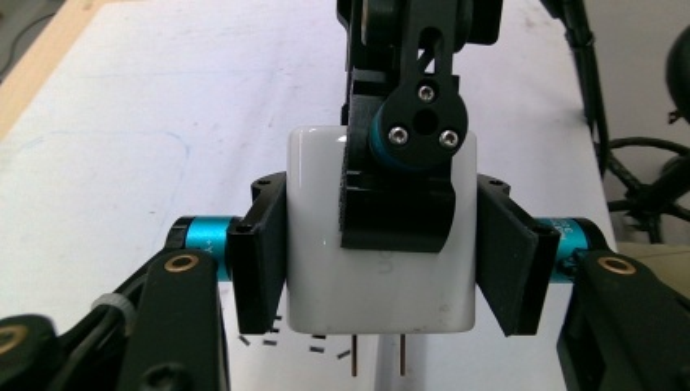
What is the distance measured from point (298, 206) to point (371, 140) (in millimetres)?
26

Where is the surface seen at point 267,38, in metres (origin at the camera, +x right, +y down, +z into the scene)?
(-0.076, -0.154, 0.345)

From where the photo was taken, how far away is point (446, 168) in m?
0.081

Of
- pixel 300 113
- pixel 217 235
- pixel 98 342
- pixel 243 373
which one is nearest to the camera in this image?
pixel 98 342

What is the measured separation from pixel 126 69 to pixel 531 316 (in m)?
0.413

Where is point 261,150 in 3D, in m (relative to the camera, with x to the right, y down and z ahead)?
(-0.066, -0.036, 0.280)

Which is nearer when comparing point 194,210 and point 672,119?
point 194,210

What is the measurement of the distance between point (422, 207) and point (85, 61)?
438mm

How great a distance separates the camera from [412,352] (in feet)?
0.643

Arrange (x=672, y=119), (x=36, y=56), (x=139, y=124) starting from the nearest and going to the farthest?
(x=139, y=124) < (x=36, y=56) < (x=672, y=119)

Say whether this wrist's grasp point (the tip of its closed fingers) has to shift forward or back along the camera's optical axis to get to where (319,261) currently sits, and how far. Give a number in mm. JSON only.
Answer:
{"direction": "back", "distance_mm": 25}

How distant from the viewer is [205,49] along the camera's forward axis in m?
0.351

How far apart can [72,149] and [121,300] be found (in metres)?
0.322

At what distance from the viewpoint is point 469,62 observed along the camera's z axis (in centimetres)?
29.2

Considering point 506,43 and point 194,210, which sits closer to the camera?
point 194,210

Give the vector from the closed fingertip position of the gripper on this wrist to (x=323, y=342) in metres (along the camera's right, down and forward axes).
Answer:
(-0.021, 0.067, 0.065)

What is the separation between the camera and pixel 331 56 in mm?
319

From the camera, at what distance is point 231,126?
0.297 meters

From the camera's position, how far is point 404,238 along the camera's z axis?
83 millimetres

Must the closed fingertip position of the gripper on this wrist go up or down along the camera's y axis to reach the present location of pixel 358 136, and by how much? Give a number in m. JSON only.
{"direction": "up", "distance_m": 0.021}

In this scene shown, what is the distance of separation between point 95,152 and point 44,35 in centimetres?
22.2

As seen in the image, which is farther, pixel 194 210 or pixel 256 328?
pixel 194 210

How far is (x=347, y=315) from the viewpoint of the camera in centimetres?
8.9

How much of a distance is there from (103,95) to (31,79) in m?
0.103

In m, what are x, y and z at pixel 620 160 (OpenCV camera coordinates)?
(0.711, -0.091, 0.904)

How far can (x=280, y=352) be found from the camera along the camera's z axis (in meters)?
0.179

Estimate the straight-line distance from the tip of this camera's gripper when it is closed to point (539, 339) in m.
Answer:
0.141
